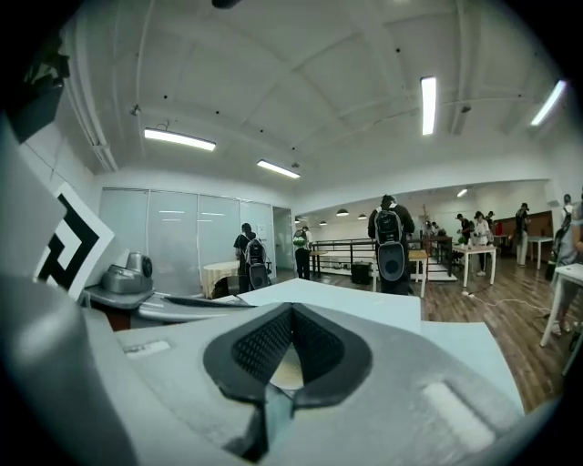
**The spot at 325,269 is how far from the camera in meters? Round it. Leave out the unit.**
4.7

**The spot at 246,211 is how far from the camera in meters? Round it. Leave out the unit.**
3.8

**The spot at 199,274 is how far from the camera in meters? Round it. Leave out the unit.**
2.7

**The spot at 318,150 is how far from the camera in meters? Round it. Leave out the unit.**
3.6

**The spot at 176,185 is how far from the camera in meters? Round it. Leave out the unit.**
2.4

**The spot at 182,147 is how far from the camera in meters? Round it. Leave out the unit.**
2.3

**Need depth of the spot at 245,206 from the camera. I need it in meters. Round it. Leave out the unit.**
3.7

